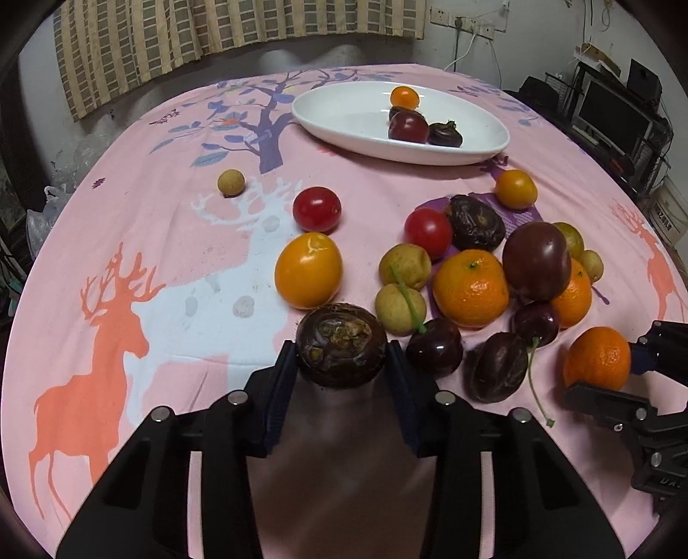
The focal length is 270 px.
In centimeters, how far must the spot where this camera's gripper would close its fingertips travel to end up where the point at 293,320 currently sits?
3.0

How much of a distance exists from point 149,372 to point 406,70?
73.7 centimetres

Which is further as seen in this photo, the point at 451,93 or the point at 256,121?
the point at 451,93

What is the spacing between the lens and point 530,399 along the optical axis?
0.342 ft

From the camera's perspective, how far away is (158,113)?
373 millimetres

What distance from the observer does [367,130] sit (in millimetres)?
256

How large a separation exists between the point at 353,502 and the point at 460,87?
68.6cm

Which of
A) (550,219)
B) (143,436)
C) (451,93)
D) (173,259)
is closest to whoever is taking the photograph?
(143,436)

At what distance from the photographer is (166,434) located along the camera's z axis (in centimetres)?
5.6

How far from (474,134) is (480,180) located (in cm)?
11.1

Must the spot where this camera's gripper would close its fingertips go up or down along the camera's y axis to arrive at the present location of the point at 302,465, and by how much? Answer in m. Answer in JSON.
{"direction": "down", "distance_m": 0.045}

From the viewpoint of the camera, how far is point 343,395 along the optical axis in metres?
0.115

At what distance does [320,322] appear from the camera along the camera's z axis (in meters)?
0.115

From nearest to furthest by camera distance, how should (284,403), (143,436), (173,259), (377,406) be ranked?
(143,436) < (284,403) < (377,406) < (173,259)

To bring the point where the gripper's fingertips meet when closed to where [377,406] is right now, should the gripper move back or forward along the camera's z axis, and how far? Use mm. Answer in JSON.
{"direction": "back", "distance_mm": 20}

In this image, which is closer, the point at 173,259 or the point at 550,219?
the point at 173,259

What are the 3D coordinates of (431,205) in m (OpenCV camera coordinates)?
(0.069, -0.059, 0.185)

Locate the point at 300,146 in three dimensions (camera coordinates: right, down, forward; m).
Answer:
(-0.039, -0.133, 0.232)

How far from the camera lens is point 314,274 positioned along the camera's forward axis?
12.1 cm

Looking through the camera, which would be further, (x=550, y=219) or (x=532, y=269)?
(x=550, y=219)

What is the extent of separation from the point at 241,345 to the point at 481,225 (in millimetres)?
161

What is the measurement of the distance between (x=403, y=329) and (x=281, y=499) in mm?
98

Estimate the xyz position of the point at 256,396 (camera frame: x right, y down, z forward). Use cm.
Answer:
(-2.9, 3.9, 8.3)

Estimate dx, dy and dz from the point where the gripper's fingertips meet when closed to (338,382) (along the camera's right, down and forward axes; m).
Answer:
(-0.001, 0.007, -0.024)

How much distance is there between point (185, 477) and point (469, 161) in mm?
270

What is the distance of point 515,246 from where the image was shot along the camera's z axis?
106mm

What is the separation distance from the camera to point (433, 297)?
0.469 feet
